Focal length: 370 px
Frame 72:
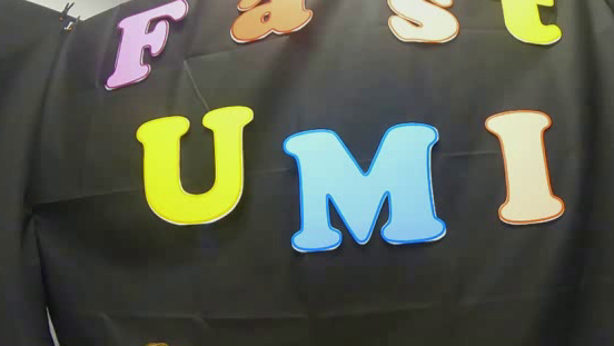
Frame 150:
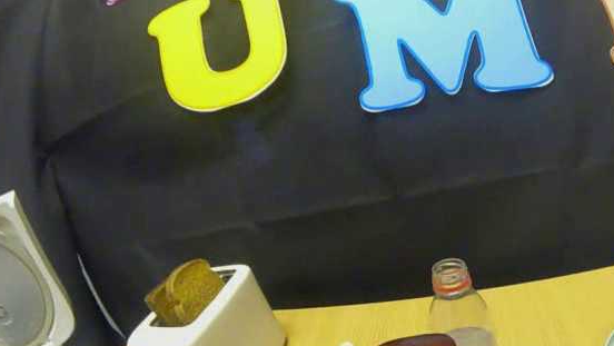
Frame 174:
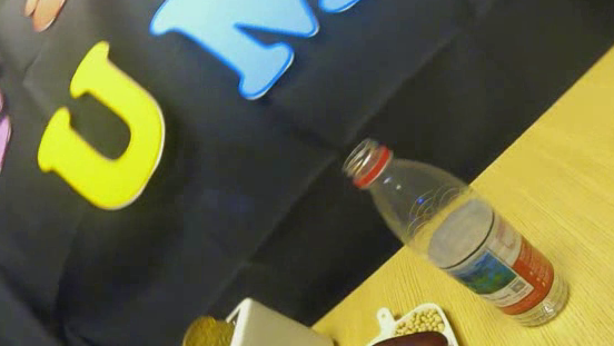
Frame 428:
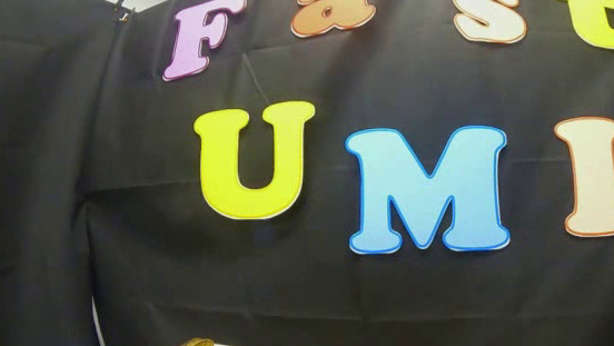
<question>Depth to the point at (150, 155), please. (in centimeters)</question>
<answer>about 95.8cm</answer>
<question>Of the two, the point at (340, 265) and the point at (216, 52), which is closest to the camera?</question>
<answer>the point at (340, 265)</answer>
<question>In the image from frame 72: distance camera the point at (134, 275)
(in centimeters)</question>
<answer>about 87.2cm</answer>
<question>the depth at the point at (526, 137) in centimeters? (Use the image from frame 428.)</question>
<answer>about 69.7cm</answer>
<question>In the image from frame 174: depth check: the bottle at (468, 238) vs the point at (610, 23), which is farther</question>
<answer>the point at (610, 23)</answer>
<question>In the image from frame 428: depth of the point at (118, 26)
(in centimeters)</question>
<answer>about 96.4cm</answer>
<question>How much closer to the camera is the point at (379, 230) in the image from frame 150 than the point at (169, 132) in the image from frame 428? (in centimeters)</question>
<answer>31.4cm</answer>
